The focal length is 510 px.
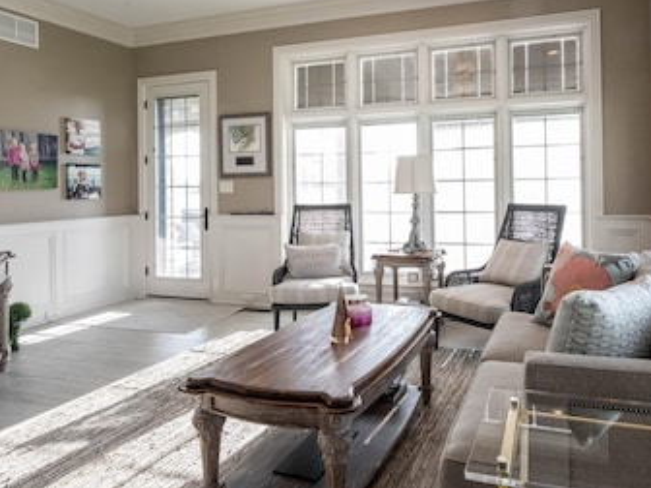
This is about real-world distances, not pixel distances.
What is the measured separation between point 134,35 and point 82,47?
26.1 inches

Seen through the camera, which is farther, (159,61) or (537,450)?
(159,61)

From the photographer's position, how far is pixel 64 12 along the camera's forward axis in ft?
17.1

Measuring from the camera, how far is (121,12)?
17.5 feet

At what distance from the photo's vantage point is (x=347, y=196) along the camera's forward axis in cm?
520

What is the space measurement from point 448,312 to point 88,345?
286cm

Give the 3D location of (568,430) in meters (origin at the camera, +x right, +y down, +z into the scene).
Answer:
(0.64, 0.48, 1.30)

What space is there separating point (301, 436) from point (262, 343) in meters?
0.50

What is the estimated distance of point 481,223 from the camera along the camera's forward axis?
15.2 feet

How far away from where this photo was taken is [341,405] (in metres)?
1.84

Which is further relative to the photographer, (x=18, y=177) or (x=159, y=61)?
(x=159, y=61)

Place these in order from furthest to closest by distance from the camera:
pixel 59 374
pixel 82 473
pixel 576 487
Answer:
pixel 59 374 → pixel 82 473 → pixel 576 487

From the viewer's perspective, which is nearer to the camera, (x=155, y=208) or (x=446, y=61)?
(x=446, y=61)

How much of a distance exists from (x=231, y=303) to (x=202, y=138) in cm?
183

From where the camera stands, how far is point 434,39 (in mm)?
4486

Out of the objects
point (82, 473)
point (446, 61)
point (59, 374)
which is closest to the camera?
point (82, 473)

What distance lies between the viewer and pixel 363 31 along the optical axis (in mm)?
4772

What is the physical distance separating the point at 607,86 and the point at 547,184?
0.98 m

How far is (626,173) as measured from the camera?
12.8 feet

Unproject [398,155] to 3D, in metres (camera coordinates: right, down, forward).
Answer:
(0.71, -0.85, 4.69)

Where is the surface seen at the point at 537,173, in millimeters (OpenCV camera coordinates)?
(1941, -647, 4341)

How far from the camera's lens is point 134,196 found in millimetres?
6198

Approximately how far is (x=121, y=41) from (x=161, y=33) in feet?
1.49
